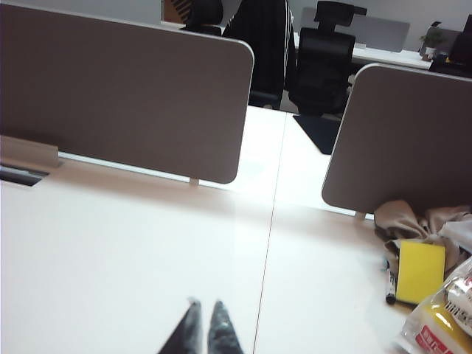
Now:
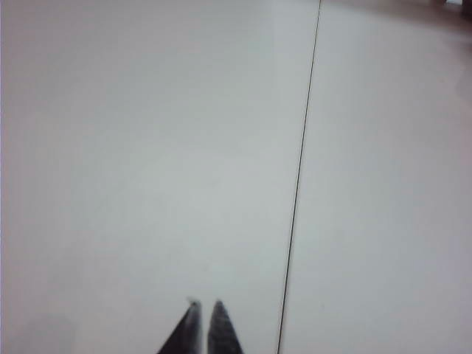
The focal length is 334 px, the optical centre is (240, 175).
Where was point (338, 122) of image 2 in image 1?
out of view
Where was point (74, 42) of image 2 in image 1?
[89, 291]
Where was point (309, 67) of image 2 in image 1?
[257, 302]
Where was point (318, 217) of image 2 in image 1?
out of view
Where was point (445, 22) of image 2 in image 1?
[361, 241]
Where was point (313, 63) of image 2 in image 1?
[261, 296]
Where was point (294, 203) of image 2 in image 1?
out of view
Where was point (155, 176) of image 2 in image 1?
out of view
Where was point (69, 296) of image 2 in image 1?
out of view
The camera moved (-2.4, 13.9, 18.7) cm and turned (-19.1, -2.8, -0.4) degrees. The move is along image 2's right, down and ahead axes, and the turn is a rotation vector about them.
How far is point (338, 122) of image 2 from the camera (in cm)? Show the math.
Match in image 1: out of view, so can't triangulate
Depth by eye ~ 32.2 cm
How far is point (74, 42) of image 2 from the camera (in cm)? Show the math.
Match in image 1: (89, 291)
Lens distortion: small
Without the rotation = (89, 291) rotated by (19.1, 2.8, 0.4) degrees = (116, 173)
Disparity in y = 173 - 42 = 131 px
Pixels from centre = 173 - 175 = -2 px
Depth = (focal length * move down - pixels from centre * move ahead) / disparity = (334 * 13.9 - (-2) * 18.7) / 131 = (4642.6 - (-37.4)) / 131 = 4680 / 131 = 35.7 cm
